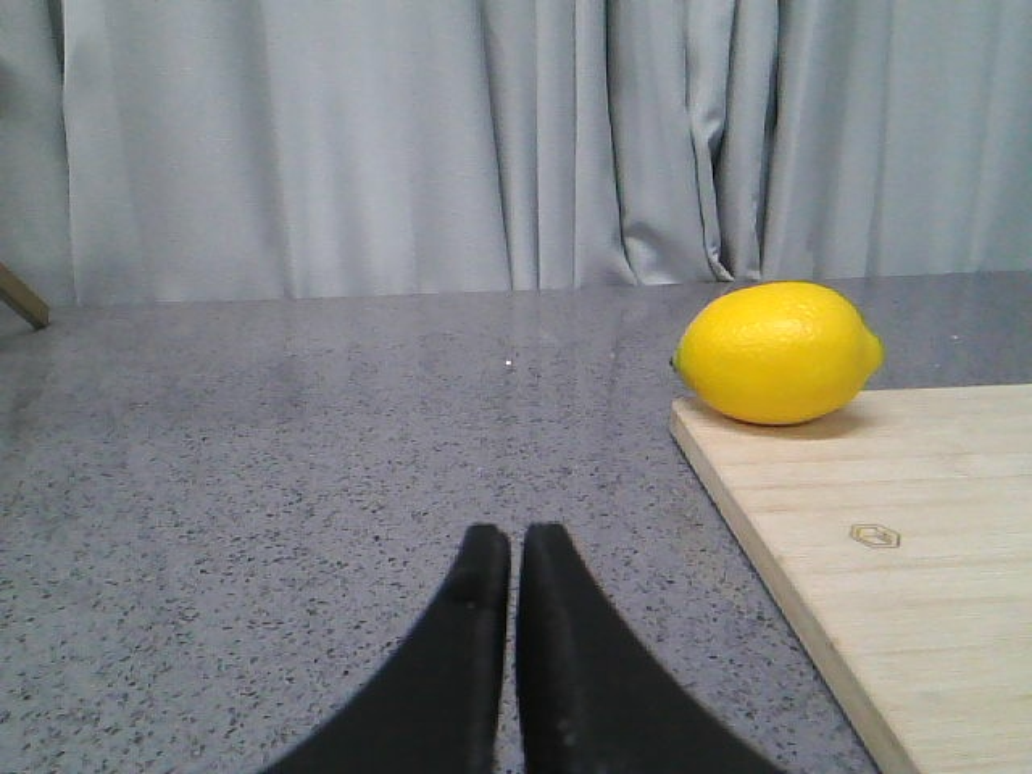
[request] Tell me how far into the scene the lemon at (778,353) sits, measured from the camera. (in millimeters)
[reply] Roughly 344 millimeters.
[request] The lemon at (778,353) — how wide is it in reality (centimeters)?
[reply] Just about 7.4 centimeters.
